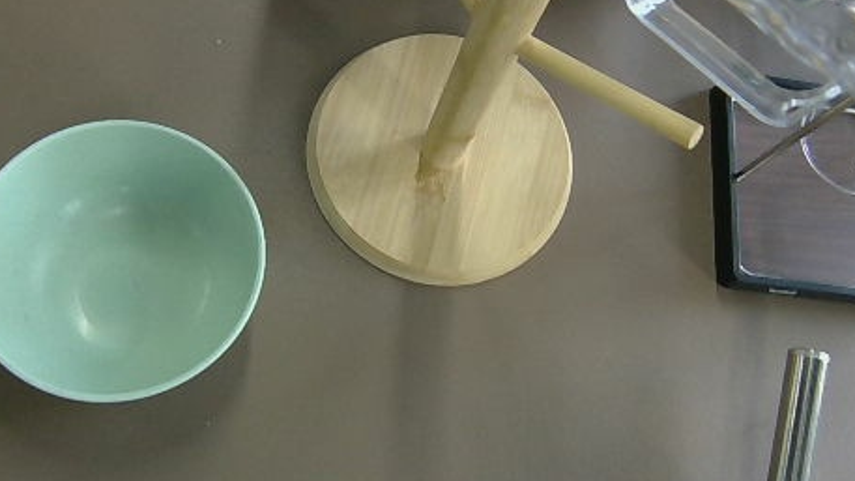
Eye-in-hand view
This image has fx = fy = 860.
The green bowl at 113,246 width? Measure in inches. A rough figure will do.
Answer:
around 5in
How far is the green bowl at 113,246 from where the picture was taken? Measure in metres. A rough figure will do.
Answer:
around 0.44m
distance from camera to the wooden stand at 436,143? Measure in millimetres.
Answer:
around 446mm
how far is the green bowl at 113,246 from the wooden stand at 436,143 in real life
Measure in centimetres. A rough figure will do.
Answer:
around 17cm
